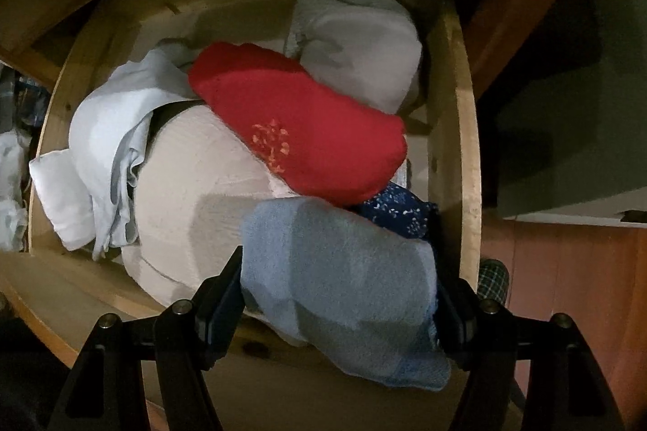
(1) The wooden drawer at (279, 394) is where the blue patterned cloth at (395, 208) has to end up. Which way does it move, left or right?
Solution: Left
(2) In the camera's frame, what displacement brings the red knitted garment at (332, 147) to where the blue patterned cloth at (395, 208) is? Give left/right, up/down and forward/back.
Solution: Right by 0.033 m, down by 0.029 m, forward by 0.027 m
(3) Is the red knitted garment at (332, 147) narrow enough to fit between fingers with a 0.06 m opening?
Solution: Yes
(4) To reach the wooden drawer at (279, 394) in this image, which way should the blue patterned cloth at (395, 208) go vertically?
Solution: Down
